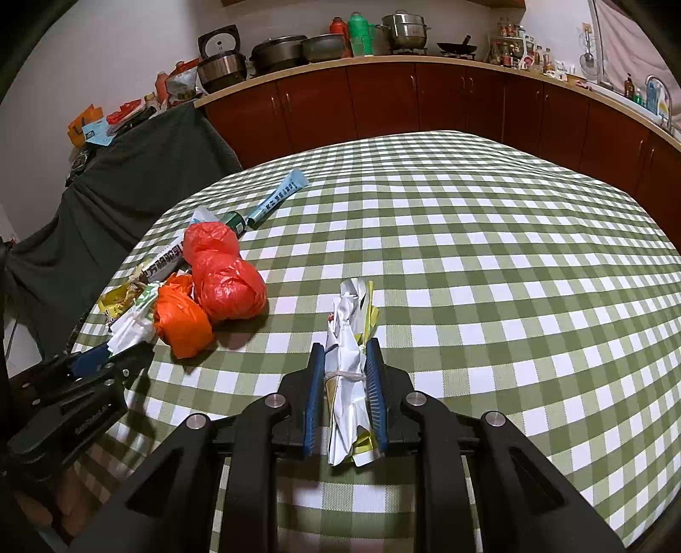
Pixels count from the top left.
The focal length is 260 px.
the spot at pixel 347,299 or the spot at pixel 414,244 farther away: the spot at pixel 414,244
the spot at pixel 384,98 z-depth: 1066 mm
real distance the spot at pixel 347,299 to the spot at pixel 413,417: 78 mm
